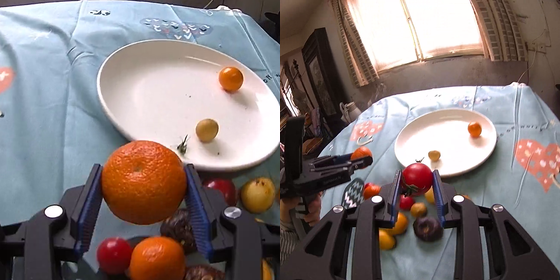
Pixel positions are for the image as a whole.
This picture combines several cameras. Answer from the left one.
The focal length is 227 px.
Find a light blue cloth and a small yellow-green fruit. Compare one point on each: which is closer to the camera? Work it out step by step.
Light blue cloth: at (13, 136), depth ≈ 22.5 cm
Small yellow-green fruit: at (207, 130), depth ≈ 25.0 cm
Comparison: 22.5 < 25.0
Closer to the camera: light blue cloth
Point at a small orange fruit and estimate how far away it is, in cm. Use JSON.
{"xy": [231, 78], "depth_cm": 32.7}
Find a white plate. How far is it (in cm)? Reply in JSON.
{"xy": [142, 84], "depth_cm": 32.2}
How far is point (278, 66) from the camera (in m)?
0.42
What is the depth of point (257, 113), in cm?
30.5
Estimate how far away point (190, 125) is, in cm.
27.6
